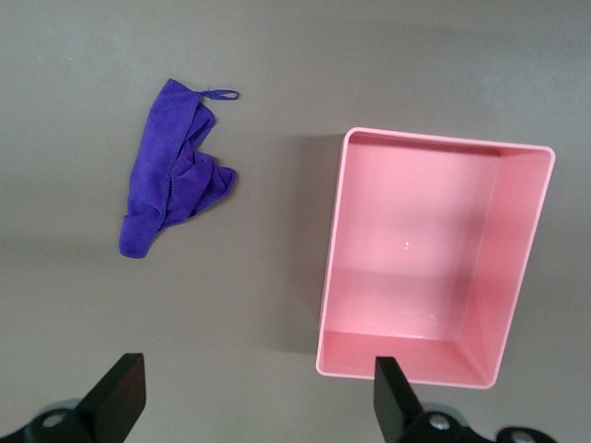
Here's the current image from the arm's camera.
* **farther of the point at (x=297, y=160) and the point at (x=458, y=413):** the point at (x=458, y=413)
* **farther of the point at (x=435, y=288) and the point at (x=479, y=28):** the point at (x=435, y=288)
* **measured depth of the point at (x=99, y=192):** 55.8 centimetres
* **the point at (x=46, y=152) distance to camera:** 54.3 centimetres
